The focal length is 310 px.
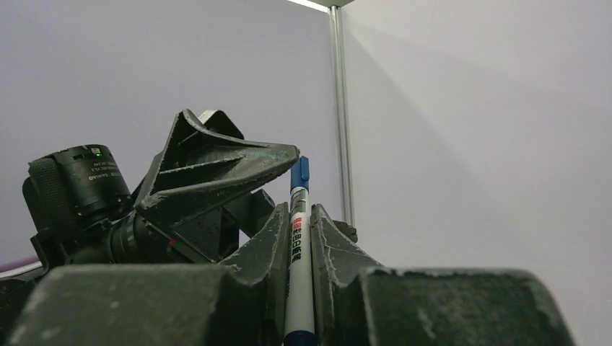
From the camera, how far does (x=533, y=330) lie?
0.030 meters

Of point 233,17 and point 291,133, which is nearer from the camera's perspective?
point 233,17

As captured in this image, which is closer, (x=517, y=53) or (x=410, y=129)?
(x=517, y=53)

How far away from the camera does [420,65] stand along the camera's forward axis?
0.771 meters

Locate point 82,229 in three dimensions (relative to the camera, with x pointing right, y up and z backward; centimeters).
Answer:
(-16.7, -4.2, -23.3)

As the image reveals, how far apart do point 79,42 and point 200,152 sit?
57.8 cm

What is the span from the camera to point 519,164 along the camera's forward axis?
630mm

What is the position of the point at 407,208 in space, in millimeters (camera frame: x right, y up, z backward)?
(279, -94, -844)

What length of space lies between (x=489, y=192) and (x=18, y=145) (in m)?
0.918

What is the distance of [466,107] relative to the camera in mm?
698

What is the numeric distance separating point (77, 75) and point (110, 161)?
45.9cm

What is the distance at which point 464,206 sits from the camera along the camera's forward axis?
72.6 centimetres

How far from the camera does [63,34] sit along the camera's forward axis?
22.50 inches

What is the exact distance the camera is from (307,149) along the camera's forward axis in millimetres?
907

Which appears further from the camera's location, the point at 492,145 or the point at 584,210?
the point at 492,145

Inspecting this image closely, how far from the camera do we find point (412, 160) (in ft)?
2.684

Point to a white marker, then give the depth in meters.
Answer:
(299, 252), 0.113 meters

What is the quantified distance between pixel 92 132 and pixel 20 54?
0.537 ft
